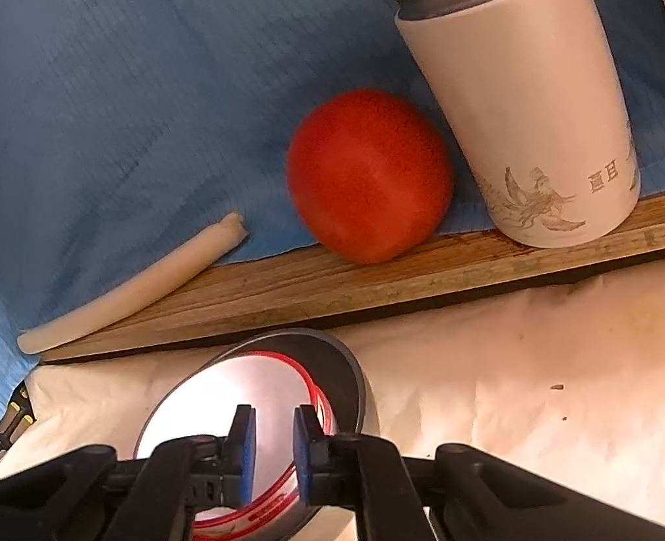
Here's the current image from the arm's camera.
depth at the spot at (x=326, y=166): 184 mm
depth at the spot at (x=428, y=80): 150 mm
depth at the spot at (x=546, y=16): 109 mm
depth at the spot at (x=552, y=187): 143 mm
